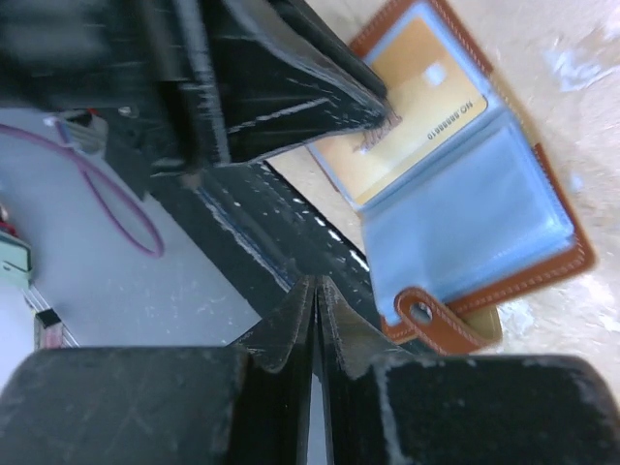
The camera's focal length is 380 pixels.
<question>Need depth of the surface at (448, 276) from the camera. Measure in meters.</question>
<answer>0.165</answer>
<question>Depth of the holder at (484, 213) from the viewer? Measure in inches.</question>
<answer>6.2</answer>
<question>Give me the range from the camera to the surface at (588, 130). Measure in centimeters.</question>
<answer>15.7</answer>
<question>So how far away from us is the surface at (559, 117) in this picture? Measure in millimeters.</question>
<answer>161</answer>
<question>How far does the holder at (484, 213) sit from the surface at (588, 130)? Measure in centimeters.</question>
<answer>5.5</answer>
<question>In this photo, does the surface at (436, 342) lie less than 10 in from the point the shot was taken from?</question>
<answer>yes</answer>
